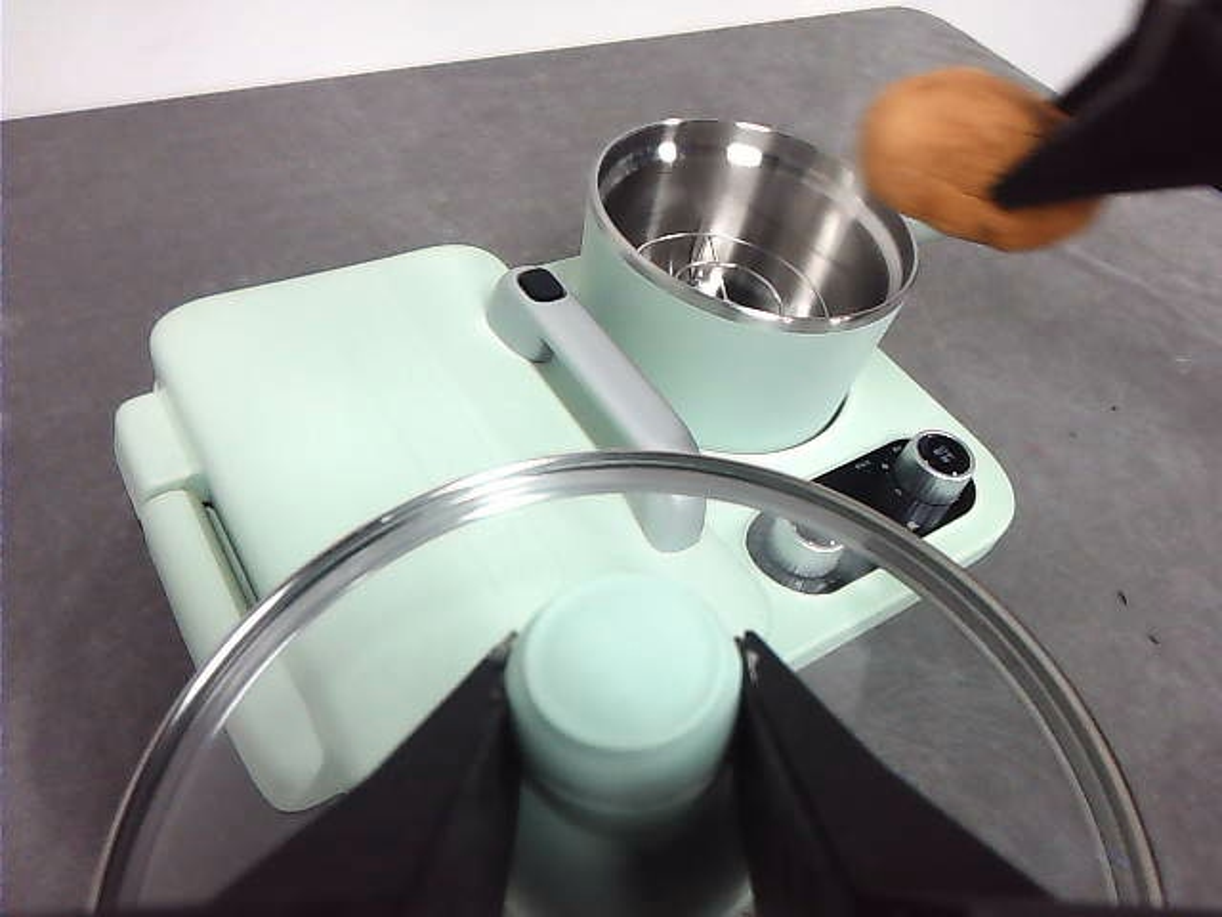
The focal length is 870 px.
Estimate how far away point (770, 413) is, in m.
0.400
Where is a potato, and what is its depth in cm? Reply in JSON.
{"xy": [944, 132], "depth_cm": 26.5}
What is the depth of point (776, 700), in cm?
9.8
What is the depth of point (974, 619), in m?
0.165
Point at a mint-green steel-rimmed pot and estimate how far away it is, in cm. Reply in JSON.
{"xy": [745, 268], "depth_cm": 46.9}
